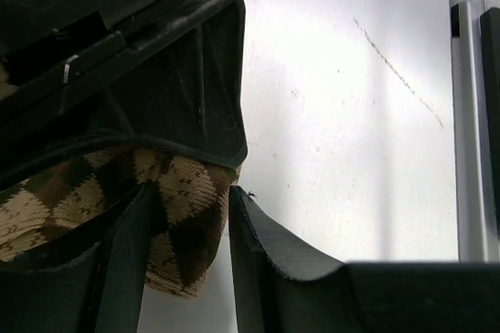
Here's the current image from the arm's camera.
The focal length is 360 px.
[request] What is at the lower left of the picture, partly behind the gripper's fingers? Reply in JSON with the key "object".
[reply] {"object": "brown and tan checkered knitted fabric"}
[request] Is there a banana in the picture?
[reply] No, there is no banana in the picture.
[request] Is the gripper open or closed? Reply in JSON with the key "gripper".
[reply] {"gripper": "open"}
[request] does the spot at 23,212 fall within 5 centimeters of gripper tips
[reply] No
